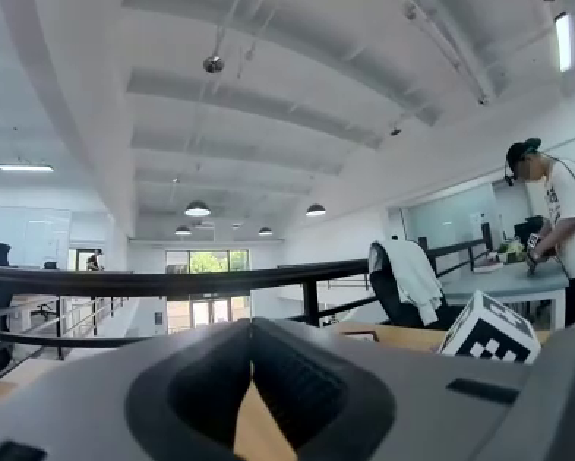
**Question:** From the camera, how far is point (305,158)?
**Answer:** 563.3 cm

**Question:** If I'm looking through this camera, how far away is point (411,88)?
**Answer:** 322.2 cm

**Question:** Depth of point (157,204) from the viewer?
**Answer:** 559.0 cm

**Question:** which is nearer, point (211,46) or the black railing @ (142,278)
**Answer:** the black railing @ (142,278)

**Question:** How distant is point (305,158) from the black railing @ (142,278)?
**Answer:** 546.3 cm

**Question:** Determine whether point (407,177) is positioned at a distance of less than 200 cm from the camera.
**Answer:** no

